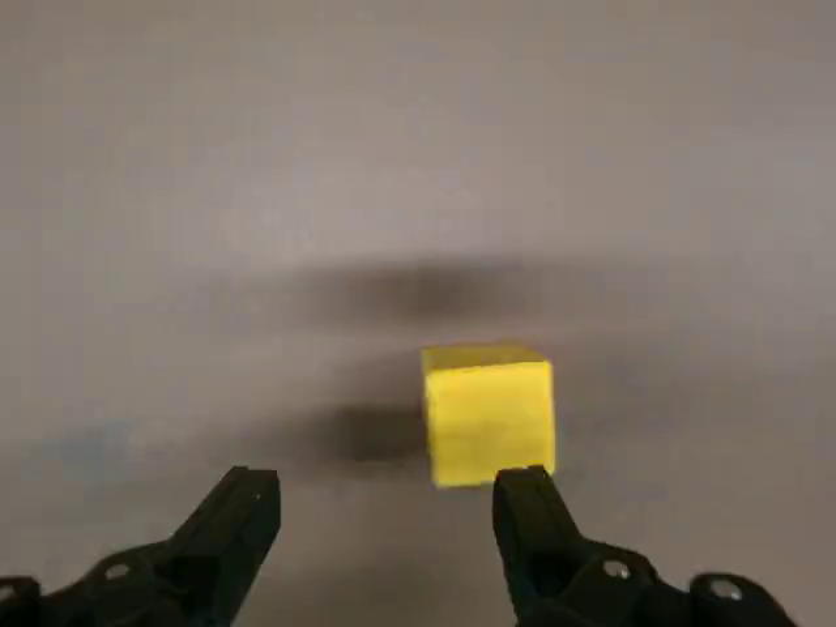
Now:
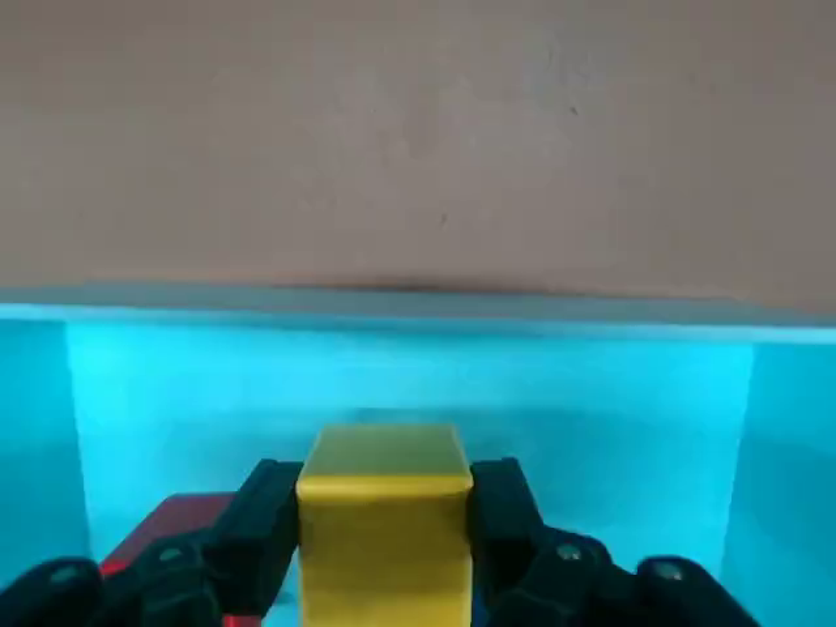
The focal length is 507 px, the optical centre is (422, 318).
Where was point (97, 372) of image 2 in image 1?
out of view
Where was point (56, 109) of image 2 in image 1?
out of view
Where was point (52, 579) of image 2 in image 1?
on the gripper
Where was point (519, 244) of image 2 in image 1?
out of view
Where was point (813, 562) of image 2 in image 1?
out of view
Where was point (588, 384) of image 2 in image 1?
out of view
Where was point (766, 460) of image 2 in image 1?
out of view
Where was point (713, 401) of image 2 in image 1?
out of view
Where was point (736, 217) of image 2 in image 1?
out of view
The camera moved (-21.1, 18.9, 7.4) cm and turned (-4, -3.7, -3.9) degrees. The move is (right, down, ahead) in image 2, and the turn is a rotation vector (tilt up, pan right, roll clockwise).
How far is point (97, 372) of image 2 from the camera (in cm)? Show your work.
In image 1: out of view, so can't triangulate
Depth by eye ≈ 22.3 cm
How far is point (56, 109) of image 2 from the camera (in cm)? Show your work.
In image 1: out of view, so can't triangulate
Depth by eye ≈ 20.2 cm
